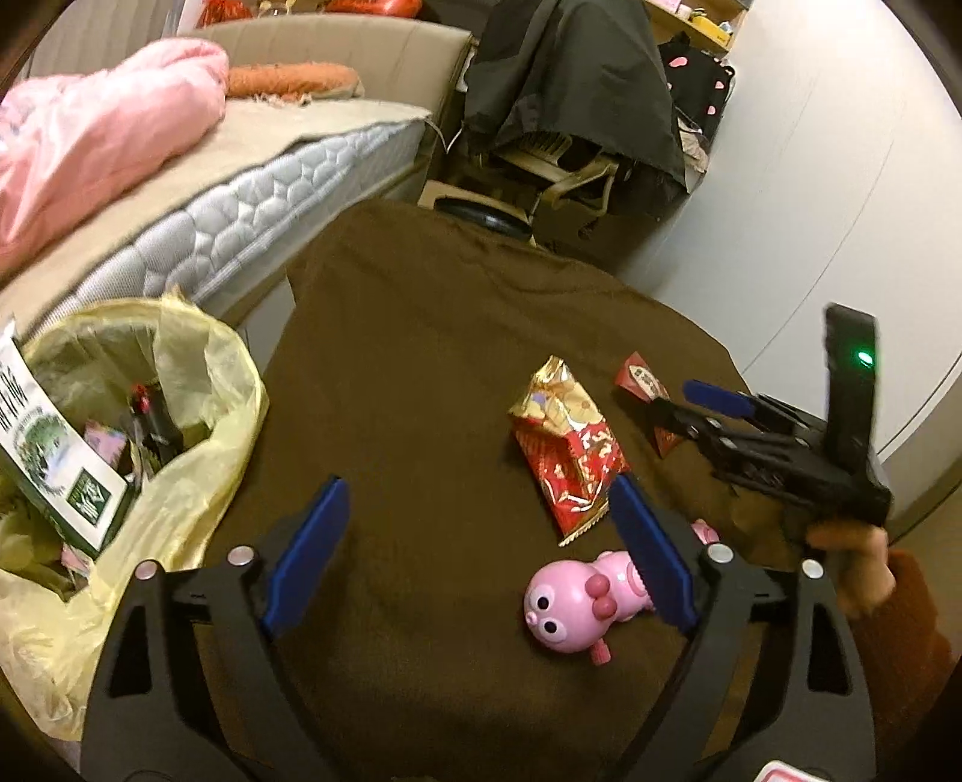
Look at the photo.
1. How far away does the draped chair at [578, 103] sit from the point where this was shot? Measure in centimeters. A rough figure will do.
69 centimeters
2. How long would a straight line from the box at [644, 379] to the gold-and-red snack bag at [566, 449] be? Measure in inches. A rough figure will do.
4 inches
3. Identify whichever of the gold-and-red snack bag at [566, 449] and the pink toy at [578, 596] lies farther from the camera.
the gold-and-red snack bag
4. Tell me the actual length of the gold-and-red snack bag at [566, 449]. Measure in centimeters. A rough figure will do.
8 centimeters
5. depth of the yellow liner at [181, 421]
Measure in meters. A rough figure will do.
0.15 meters
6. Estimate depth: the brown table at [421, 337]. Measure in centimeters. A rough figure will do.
21 centimeters
